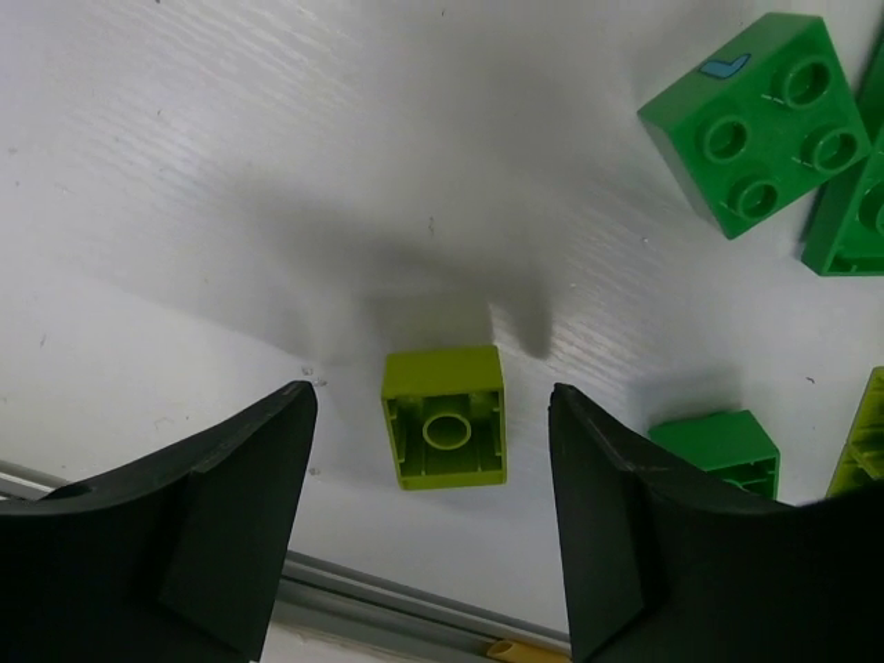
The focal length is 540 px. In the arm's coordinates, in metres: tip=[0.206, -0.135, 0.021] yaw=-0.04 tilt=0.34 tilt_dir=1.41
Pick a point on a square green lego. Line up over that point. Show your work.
Square green lego: pixel (439, 394)
Where the gripper would land: (420, 397)
Offset right in the image ≈ 0.006 m
Offset up in the image ≈ 0.004 m
Image right, in the arm's axes = (cos(yaw), sin(yaw)) = (cos(-0.04), sin(-0.04)) = (0.999, -0.040)
Image up, in the arm's axes = (-sin(yaw), cos(yaw)) = (0.040, 0.999)
Move = offset right · image right + offset up · image up = 0.006 · (0.999, -0.040) + 0.004 · (0.040, 0.999) = (0.006, 0.004) m
Target = tip + move = (0.206, -0.135) + (0.006, 0.004) = (0.212, -0.131) m
Length of the move = √(0.006² + 0.004²) = 0.007 m
Lined up before the move (within 0.02 m)? 0.007 < 0.02, so yes
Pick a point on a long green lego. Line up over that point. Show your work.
Long green lego: pixel (861, 463)
Where the gripper would land: (420, 397)
Offset right in the image ≈ 0.145 m
Offset up in the image ≈ -0.035 m
Image right, in the arm's axes = (cos(yaw), sin(yaw)) = (cos(-0.04), sin(-0.04)) = (0.999, -0.040)
Image up, in the arm's axes = (-sin(yaw), cos(yaw)) = (0.040, 0.999)
Move = offset right · image right + offset up · image up = 0.145 · (0.999, -0.040) + (-0.035) · (0.040, 0.999) = (0.143, -0.041) m
Target = tip + move = (0.206, -0.135) + (0.143, -0.041) = (0.349, -0.176) m
Length of the move = √(0.143² + (-0.041)²) = 0.149 m
Lined up before the move (within 0.02 m)? 0.149 ≥ 0.02, so no
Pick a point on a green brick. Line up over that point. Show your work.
Green brick: pixel (750, 137)
Where the gripper would land: (420, 397)
Offset right in the image ≈ 0.065 m
Offset up in the image ≈ 0.071 m
Image right, in the arm's axes = (cos(yaw), sin(yaw)) = (cos(-0.04), sin(-0.04)) = (0.999, -0.040)
Image up, in the arm's axes = (-sin(yaw), cos(yaw)) = (0.040, 0.999)
Move = offset right · image right + offset up · image up = 0.065 · (0.999, -0.040) + 0.071 · (0.040, 0.999) = (0.068, 0.068) m
Target = tip + move = (0.206, -0.135) + (0.068, 0.068) = (0.274, -0.067) m
Length of the move = √(0.068² + 0.068²) = 0.096 m
Lined up before the move (within 0.02 m)? 0.096 ≥ 0.02, so no
